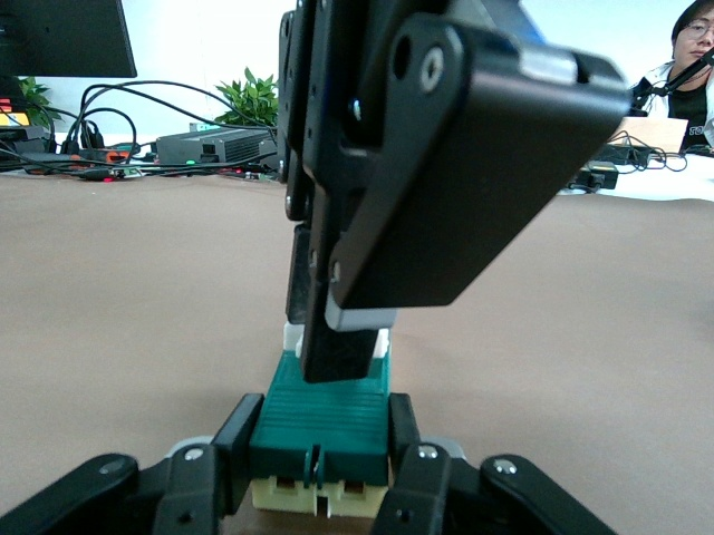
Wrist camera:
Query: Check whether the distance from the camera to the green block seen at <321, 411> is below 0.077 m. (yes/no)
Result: no
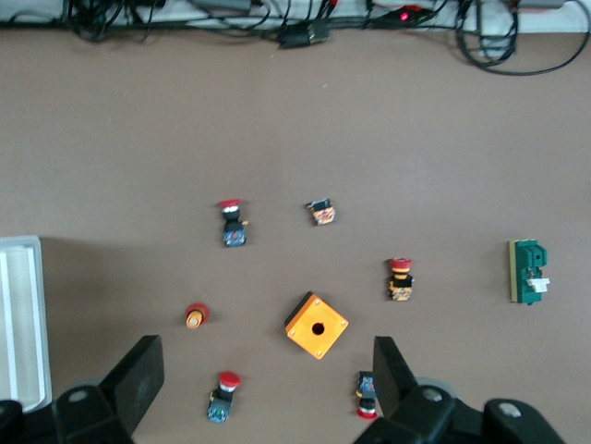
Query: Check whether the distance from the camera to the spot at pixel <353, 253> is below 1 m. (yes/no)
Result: yes
